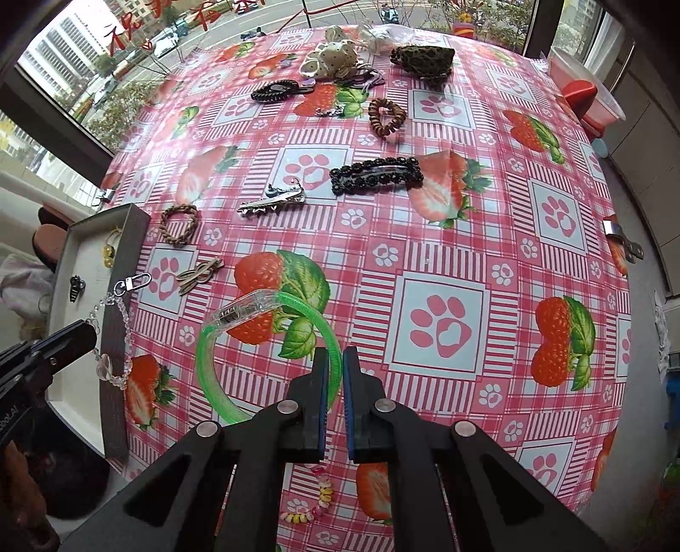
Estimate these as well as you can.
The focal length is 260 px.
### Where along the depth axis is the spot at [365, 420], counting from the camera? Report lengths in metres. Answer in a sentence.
From where the picture was taken, the spot at [365, 420] is about 0.076 meters away.

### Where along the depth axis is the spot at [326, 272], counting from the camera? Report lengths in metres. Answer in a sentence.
From where the picture was taken, the spot at [326, 272] is about 0.200 meters away.

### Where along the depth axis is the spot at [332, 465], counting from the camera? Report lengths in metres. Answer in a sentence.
From where the picture was taken, the spot at [332, 465] is about 0.165 meters away.

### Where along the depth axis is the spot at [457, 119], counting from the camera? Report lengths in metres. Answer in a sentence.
From where the picture was taken, the spot at [457, 119] is about 0.219 meters away.

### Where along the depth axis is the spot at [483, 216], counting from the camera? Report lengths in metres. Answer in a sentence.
From where the picture was taken, the spot at [483, 216] is about 0.192 meters away.

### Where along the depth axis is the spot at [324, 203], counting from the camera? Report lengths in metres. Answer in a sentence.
From where the picture was taken, the spot at [324, 203] is about 0.215 meters away.

